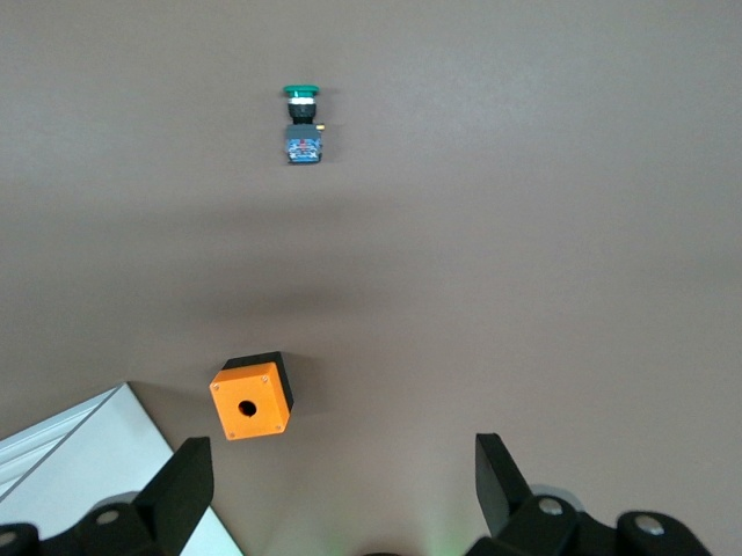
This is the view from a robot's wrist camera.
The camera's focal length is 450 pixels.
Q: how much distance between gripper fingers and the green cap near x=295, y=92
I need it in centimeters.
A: 39.7 cm
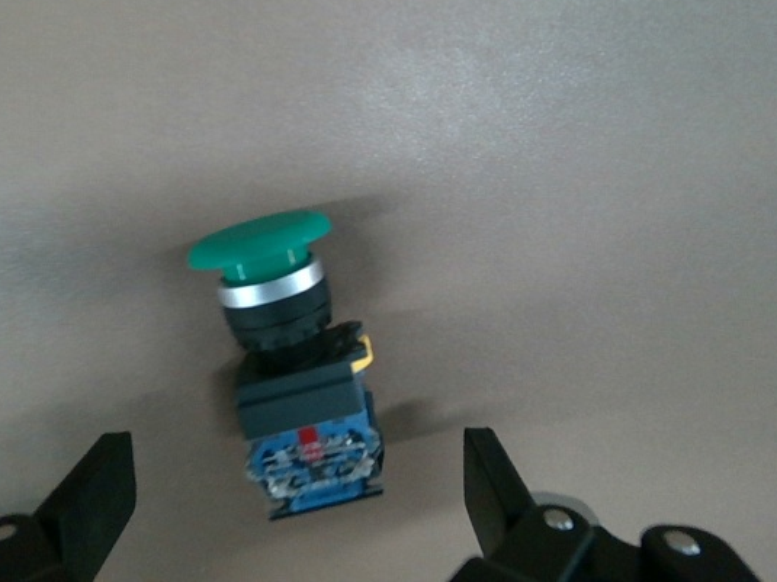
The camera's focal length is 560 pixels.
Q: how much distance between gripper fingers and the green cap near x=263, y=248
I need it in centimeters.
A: 5.9 cm
